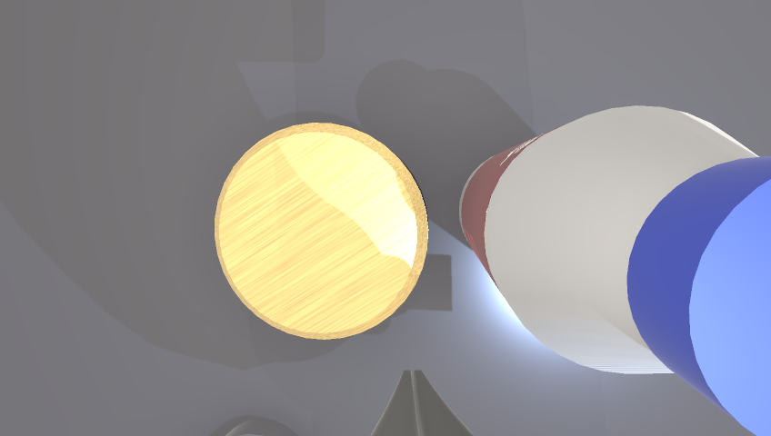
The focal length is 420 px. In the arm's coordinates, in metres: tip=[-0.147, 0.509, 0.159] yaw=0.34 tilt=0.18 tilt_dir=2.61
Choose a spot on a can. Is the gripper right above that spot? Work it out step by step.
Can: pixel (321, 231)
Spot straight below the gripper: (417, 318)
Gap right in the picture ≈ -0.037 m
Gap up in the picture ≈ 0.044 m
Picture right, in the arm's axes = (cos(yaw), sin(yaw)) = (cos(0.34), sin(0.34)) = (0.943, 0.333)
Picture up, in the arm's axes = (-sin(yaw), cos(yaw)) = (-0.333, 0.943)
Move = gap right × picture right + gap up × picture up = -0.037 × (0.943, 0.333) + 0.044 × (-0.333, 0.943) = (-0.050, 0.029) m
Target = tip + move = (-0.147, 0.509) + (-0.050, 0.029) = (-0.197, 0.538) m
Length of the move = √((-0.050)² + 0.029²) = 0.058 m
Lined up (within 0.02 m)? 0.058 ≥ 0.02, so no
